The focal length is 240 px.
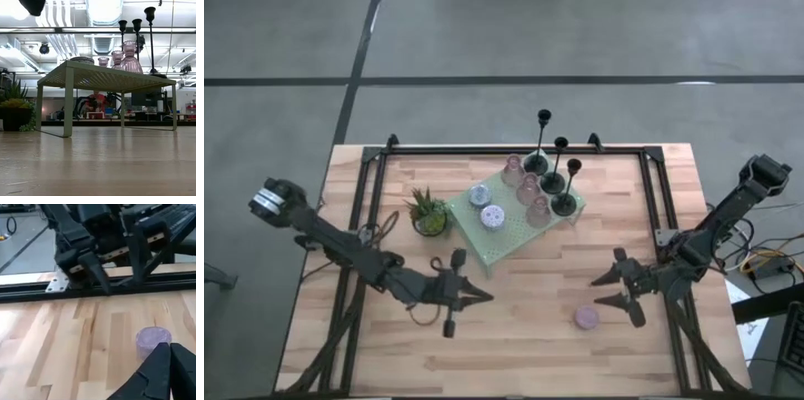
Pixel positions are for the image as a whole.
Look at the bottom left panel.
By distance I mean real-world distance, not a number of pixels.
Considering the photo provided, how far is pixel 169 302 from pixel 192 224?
18.7 cm

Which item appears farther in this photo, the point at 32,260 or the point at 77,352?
the point at 32,260

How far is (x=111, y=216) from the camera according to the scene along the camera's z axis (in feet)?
1.243

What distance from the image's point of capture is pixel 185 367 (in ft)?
0.242

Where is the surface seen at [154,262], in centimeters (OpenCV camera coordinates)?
(13.9, -9.8, 57.3)

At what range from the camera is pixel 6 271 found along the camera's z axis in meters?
3.151

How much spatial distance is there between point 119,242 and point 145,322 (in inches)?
7.27

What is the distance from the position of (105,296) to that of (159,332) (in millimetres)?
246

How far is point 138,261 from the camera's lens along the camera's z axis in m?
0.362

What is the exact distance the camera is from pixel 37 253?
3.593 metres

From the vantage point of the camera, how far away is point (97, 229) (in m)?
0.394

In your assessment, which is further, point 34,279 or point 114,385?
point 34,279

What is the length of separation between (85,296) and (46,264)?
2.663 m

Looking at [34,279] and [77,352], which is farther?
[34,279]

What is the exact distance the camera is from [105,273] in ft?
1.244

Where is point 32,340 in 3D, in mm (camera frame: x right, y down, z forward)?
(-128, 77, 507)

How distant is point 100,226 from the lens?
390 millimetres
